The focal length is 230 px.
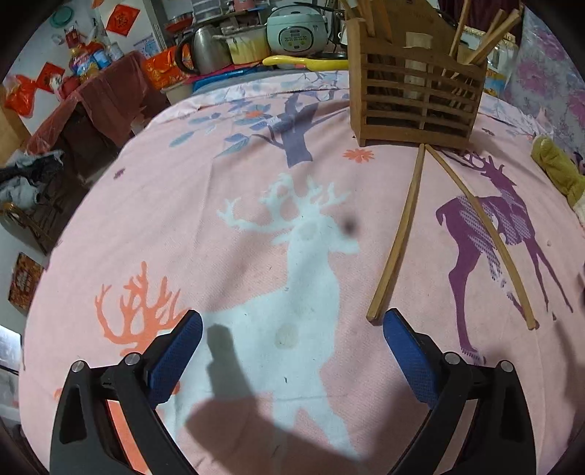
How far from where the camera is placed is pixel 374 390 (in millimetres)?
93

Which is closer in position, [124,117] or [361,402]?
[361,402]

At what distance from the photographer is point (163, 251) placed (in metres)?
0.16

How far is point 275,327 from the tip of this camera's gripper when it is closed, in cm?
1.8

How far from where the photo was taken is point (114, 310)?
129 millimetres

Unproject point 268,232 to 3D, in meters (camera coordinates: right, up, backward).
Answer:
(-0.017, 0.011, -0.154)

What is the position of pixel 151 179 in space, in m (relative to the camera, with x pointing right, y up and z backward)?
(-0.169, 0.082, -0.219)

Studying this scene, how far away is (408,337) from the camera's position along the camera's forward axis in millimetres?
82

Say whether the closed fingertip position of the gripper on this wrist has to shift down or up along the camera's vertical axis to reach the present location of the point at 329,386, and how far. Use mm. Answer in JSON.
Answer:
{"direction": "down", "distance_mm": 35}

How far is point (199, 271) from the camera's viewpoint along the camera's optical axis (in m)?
0.14

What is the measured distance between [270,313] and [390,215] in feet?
0.35

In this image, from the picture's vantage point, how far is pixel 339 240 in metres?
0.15

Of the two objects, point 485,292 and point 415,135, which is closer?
point 485,292

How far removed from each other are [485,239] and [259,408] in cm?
19.7

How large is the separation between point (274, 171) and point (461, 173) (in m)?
0.19

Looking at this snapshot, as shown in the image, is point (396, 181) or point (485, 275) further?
point (396, 181)

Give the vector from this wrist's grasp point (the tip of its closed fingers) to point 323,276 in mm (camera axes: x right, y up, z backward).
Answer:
(18, 18, -2)

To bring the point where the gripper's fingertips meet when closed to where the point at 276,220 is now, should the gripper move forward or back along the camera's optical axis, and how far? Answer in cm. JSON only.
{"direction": "forward", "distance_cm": 2.9}

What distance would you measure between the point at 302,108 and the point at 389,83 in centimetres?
12.5

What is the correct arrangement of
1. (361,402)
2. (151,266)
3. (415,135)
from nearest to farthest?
(361,402), (151,266), (415,135)

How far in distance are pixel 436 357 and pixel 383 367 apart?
0.129 feet

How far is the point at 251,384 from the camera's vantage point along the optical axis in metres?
0.10

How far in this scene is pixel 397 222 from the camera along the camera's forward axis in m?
0.15

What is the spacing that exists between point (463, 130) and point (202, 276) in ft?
0.99

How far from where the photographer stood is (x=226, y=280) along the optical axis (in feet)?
0.45

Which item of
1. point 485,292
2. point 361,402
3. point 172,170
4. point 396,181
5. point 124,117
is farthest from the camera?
point 124,117

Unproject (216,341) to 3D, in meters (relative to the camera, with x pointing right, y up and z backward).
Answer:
(-0.044, -0.053, -0.115)
